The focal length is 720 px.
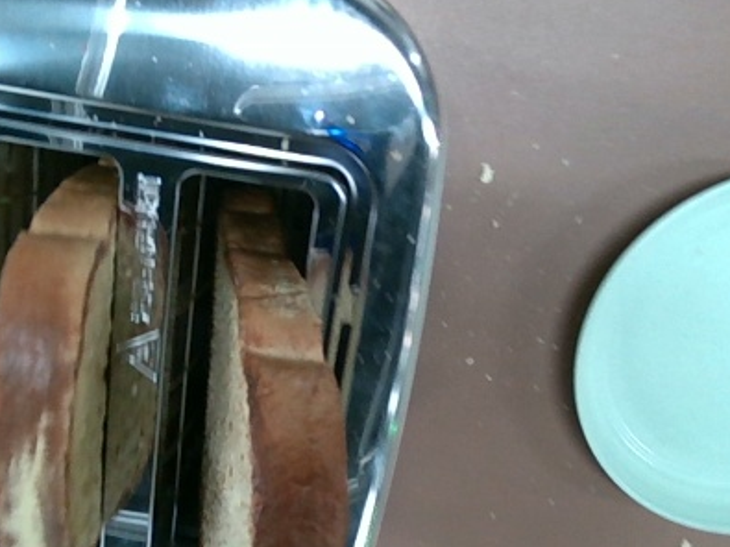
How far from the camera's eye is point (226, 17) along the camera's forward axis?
0.176 m

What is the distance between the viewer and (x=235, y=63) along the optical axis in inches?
6.99

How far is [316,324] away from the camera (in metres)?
0.160

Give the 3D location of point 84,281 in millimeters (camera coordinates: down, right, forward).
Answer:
(2, -64, 161)

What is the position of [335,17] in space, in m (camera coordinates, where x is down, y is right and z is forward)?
(-0.061, -0.007, 0.176)

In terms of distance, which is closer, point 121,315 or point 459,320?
point 121,315

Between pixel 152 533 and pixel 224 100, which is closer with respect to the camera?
pixel 224 100

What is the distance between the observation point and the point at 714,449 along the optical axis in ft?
1.291

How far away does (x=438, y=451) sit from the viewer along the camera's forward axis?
1.332 ft

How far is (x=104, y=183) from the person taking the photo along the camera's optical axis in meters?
0.199

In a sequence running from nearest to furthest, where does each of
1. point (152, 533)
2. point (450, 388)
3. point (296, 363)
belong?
point (296, 363) < point (152, 533) < point (450, 388)

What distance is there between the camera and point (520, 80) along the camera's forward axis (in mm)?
356

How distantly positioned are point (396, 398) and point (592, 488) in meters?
0.256

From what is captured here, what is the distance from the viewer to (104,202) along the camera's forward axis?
0.612ft

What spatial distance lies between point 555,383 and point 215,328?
24.5cm

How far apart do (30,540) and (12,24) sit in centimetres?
12.5

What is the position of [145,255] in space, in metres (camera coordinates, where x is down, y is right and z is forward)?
(-0.005, -0.059, 0.192)

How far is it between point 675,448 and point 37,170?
350 mm

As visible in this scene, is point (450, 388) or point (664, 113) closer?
point (664, 113)

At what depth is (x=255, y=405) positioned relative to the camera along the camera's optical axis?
13.6 cm

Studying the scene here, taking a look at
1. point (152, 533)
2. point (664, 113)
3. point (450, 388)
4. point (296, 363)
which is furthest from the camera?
point (450, 388)

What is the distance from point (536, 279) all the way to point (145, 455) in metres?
0.236

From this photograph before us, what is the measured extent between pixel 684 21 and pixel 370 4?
23.1cm
